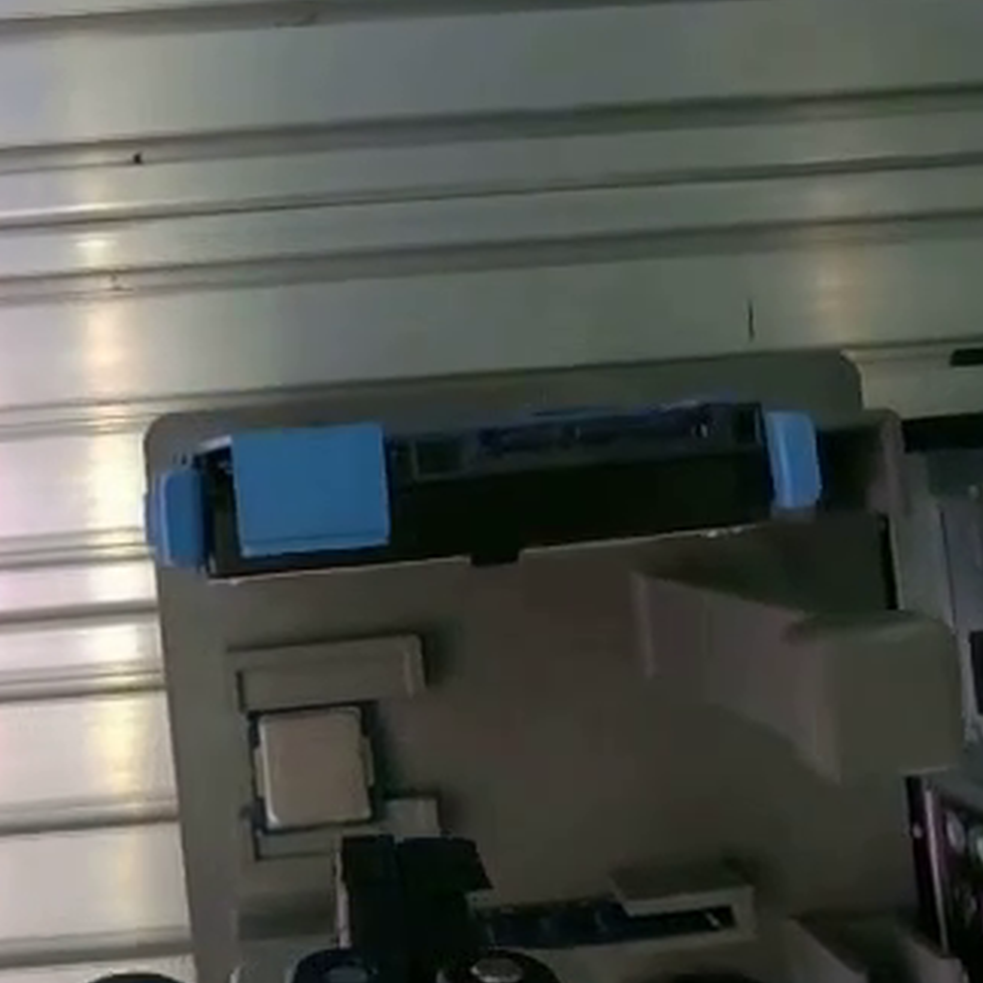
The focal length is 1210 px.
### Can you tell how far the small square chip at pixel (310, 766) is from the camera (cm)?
roughly 34.6 cm

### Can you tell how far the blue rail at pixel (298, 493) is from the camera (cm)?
roughly 20.6 cm

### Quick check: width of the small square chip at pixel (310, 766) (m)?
roughly 0.033 m

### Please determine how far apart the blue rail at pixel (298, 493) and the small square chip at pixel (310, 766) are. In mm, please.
roughly 164 mm

